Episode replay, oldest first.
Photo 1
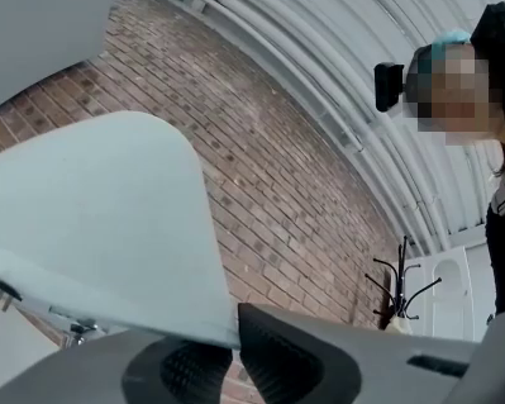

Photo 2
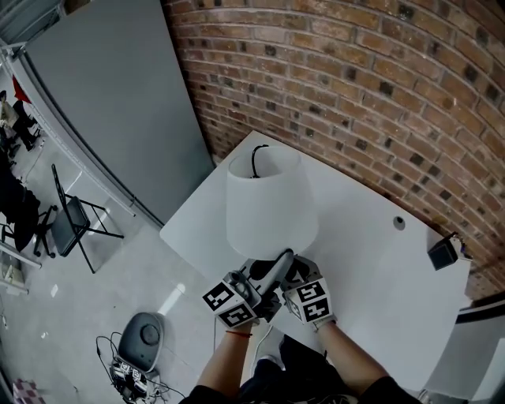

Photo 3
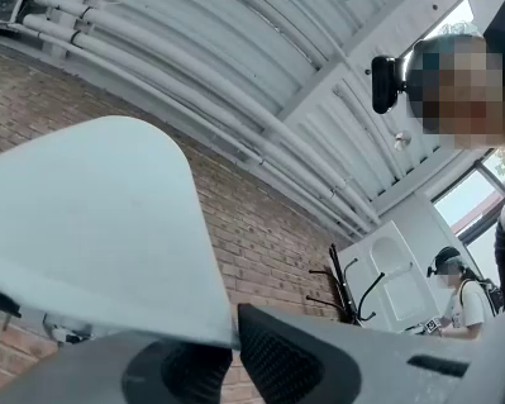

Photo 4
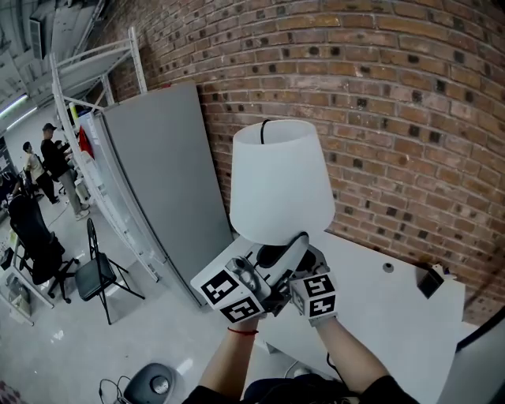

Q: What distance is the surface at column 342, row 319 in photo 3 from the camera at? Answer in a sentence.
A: The camera is 1.152 m from the surface at column 342, row 319 in photo 3.
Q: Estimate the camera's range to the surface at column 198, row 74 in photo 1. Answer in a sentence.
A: It's roughly 0.868 m from the lens.
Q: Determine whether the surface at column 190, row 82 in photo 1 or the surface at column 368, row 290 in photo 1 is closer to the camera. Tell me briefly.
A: Should be the surface at column 190, row 82 in photo 1.
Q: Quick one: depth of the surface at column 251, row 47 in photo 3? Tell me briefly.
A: 1.234 m or so.
